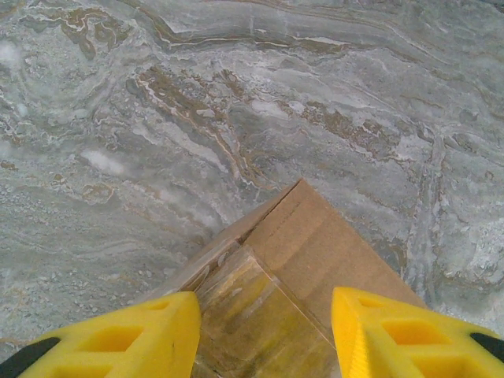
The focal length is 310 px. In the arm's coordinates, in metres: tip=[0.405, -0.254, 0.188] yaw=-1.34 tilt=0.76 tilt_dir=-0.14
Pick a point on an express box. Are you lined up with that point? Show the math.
Express box: pixel (315, 244)
Going straight down, the gripper lands at: (256, 304)
Gap right in the image ≈ 0.022 m
Gap up in the image ≈ 0.019 m
Image right, in the arm's axes = (cos(yaw), sin(yaw)) = (cos(-1.34), sin(-1.34)) = (0.229, -0.973)
Image up, in the arm's axes = (-sin(yaw), cos(yaw)) = (0.973, 0.229)
Move = gap right · image right + gap up · image up = 0.022 · (0.229, -0.973) + 0.019 · (0.973, 0.229) = (0.024, -0.017) m
Target = tip + move = (0.405, -0.254) + (0.024, -0.017) = (0.429, -0.271) m
Length of the move = √(0.024² + (-0.017)²) = 0.029 m
Lined up (within 0.02 m)? 0.029 ≥ 0.02, so no
